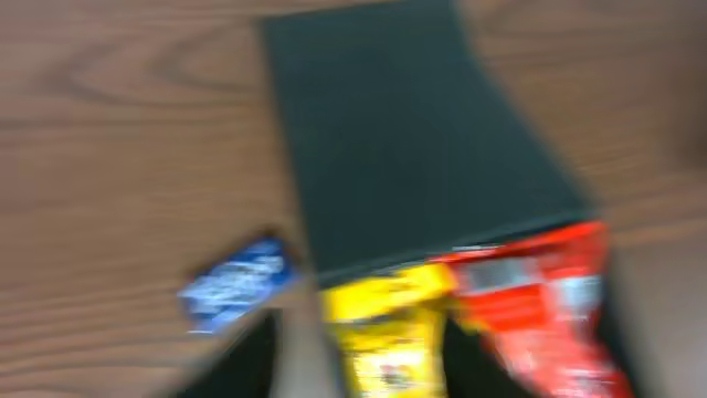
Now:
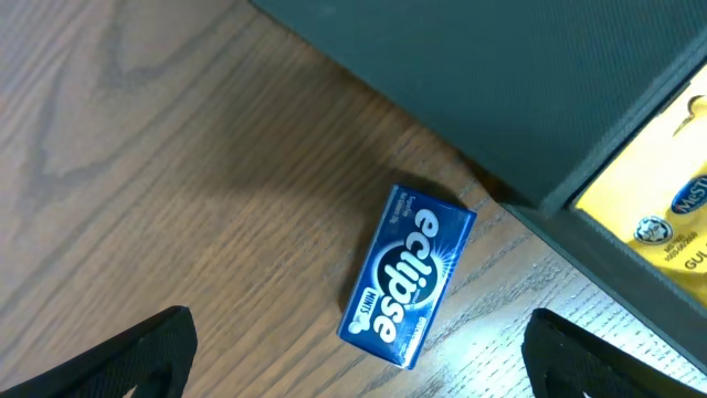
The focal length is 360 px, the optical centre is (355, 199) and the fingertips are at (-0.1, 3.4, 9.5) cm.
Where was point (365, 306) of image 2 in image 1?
[205, 286]
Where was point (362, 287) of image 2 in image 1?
[212, 276]
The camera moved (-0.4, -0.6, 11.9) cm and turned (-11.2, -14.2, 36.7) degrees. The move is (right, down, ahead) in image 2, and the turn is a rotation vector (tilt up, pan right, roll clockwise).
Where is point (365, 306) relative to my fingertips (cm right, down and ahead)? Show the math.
Match in image 1: (205, 286)
Lens distortion: small
Corrected for the turn = (205, 286) rotated by (11.2, 14.2, -36.7) degrees = (353, 255)
Parallax in y = 255 − 306 = -51 px
Pixels from centre = 255 − 199 = 56 px
Depth = (focal length × move down − pixels from centre × move ahead) / parallax = (360 × (-0.6) − 56 × 11.9) / (-51) = (-216 − 666.4) / (-51) = -882.4 / (-51) = 17.3 cm
Right of the camera = (x − centre x) × depth / focal length = (365 − 355) × 17.3 / 360 = 0.5 cm
Down from the camera = (y − centre y) × depth / focal length = (306 − 199) × 17.3 / 360 = 5.1 cm
Offset = (right, down, depth) − fingertips = (0.5, 5.1, 17.3) − (-0.1, 3.4, 9.5) = (0.6, 1.7, 7.8) cm
Is that point where the fingertips would close? no
